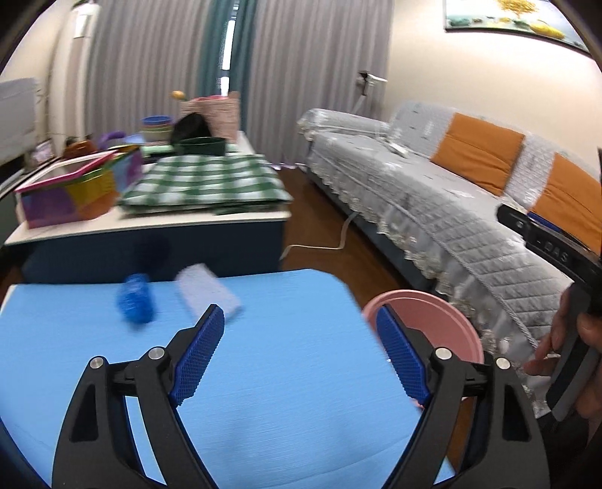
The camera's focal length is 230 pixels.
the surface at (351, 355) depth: 26.0 cm
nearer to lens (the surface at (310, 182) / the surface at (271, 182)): the surface at (271, 182)
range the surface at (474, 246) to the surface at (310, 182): 145.0 cm
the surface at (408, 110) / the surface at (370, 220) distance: 121.3 cm
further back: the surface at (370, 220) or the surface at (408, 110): the surface at (408, 110)
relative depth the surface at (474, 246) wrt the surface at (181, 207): 21.2 cm
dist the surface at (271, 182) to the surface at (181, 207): 15.0 cm
